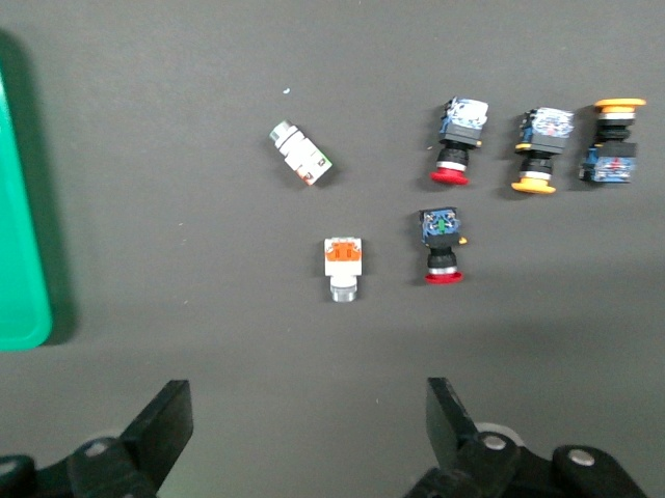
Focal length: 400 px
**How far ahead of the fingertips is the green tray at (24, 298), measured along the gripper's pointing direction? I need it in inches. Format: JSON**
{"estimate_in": 10.9}

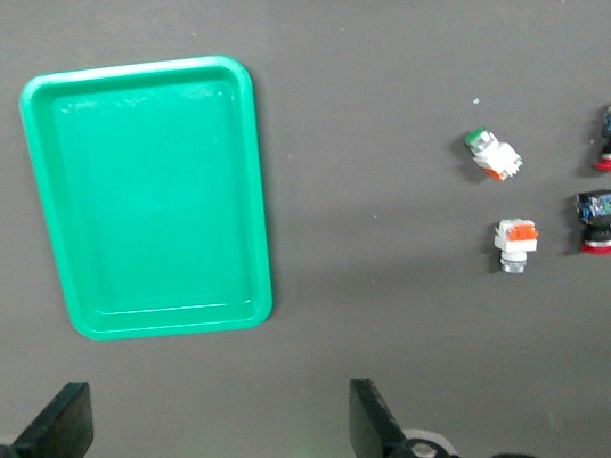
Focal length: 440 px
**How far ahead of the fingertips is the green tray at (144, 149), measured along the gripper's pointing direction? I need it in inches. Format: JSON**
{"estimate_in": 15.1}

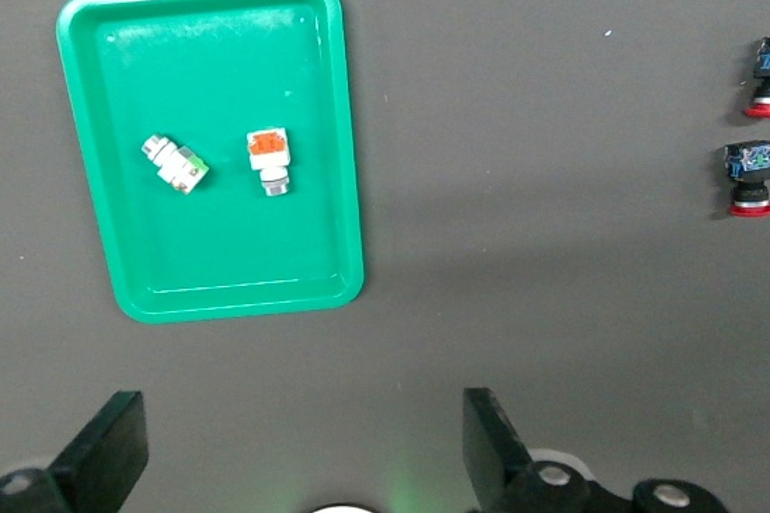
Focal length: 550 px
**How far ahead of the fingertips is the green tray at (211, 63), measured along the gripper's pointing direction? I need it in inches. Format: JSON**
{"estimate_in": 15.2}

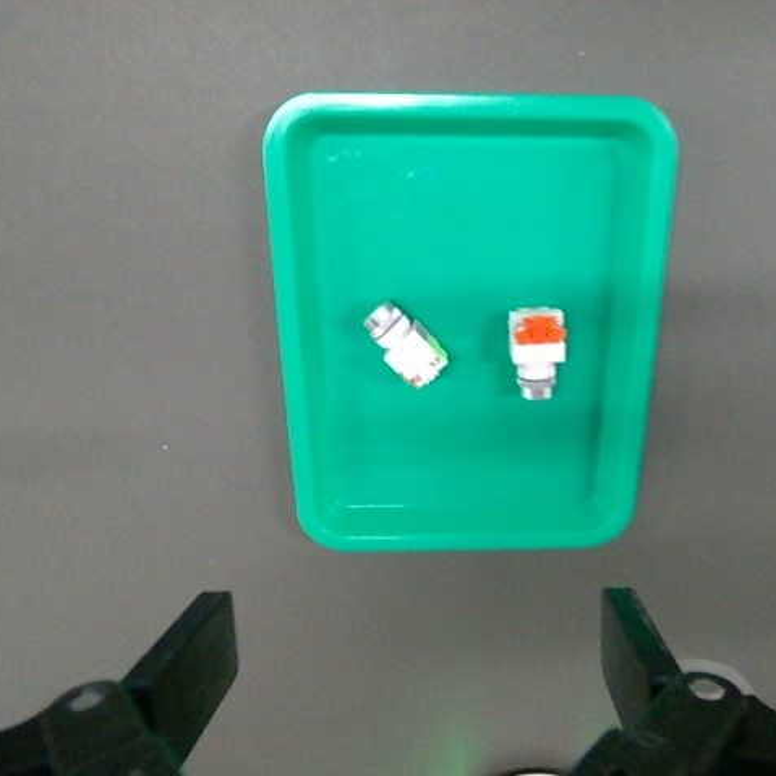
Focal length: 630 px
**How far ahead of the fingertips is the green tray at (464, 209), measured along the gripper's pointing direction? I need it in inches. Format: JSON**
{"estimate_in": 11.3}

